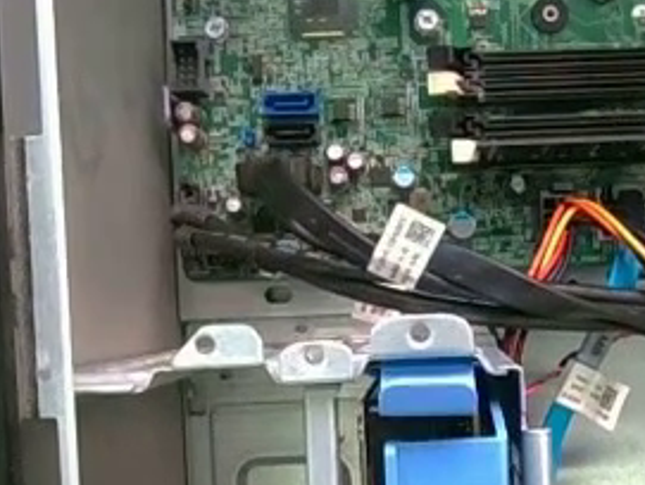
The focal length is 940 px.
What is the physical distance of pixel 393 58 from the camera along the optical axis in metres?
0.302

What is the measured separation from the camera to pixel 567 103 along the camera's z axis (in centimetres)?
28.7

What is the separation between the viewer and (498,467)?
0.507 ft

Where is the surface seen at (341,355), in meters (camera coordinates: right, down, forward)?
(0.003, 0.019, 0.158)

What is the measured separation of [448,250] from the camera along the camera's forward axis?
22.9 cm

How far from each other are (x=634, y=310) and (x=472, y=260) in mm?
47

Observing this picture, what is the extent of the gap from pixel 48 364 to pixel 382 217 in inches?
6.32

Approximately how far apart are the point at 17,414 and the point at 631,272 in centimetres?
16.8

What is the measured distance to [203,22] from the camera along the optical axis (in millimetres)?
309

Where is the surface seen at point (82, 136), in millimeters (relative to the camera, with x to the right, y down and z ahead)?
(-53, -23, 224)

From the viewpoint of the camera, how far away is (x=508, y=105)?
0.953ft

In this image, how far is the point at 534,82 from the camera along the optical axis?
28.8 centimetres

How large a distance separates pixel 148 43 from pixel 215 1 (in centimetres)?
3.1

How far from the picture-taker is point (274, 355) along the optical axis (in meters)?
0.161

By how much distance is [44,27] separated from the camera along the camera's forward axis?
157 millimetres

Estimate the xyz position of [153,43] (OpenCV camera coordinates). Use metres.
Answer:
(-0.049, -0.059, 0.296)

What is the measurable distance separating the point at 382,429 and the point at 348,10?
17.9 cm

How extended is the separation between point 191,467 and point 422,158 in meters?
0.127
